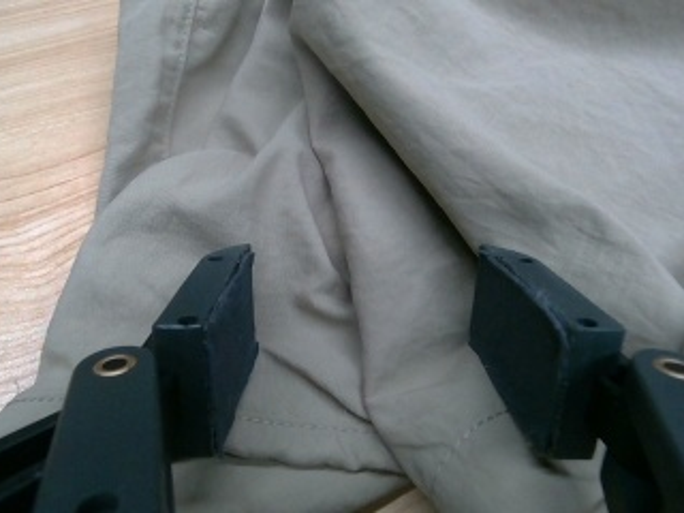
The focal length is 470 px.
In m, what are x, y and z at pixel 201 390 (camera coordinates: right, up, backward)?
(-0.021, -0.020, -0.068)

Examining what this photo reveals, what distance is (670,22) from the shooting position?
16.6cm

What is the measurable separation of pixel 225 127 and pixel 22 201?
2.41 inches

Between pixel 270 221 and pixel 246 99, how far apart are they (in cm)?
5.0

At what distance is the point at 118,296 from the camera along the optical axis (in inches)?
3.74

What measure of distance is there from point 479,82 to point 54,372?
13.6cm

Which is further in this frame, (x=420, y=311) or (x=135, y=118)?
(x=135, y=118)

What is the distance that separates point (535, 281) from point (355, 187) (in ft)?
0.162

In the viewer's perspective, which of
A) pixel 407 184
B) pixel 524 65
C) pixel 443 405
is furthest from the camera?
pixel 524 65

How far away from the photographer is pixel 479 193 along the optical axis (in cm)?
10.9

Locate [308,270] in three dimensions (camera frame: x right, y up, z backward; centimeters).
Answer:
(-0.8, -0.3, -10.3)

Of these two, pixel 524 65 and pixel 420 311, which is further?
pixel 524 65

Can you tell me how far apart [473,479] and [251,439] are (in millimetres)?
41

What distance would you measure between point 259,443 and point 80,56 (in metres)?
0.152

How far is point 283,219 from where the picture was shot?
4.40 inches

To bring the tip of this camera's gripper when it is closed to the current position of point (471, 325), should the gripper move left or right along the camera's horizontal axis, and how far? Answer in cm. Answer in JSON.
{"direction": "right", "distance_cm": 2.3}

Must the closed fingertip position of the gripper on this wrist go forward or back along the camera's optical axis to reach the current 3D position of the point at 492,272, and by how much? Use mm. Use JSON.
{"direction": "back", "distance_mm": 23}

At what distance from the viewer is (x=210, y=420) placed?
0.069 meters

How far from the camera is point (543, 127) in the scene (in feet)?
0.456

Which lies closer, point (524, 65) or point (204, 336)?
point (204, 336)

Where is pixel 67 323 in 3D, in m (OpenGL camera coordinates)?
(-0.056, -0.014, -0.091)

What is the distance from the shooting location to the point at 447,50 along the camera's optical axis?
0.148 meters

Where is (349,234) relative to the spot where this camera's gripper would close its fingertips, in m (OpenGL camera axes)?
(-0.002, 0.013, 0.008)

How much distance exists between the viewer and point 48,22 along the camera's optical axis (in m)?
0.170

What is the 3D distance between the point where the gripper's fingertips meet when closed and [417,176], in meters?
0.031

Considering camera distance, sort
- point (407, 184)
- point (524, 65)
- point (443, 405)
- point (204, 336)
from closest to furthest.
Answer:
point (204, 336)
point (443, 405)
point (407, 184)
point (524, 65)

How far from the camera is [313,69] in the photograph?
0.454 feet
